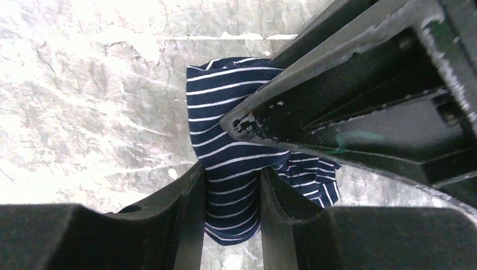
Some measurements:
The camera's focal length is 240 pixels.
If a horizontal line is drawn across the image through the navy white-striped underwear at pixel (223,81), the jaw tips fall below it.
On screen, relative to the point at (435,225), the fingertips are higher.
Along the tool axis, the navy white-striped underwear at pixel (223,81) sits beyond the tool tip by 0.6 centimeters.
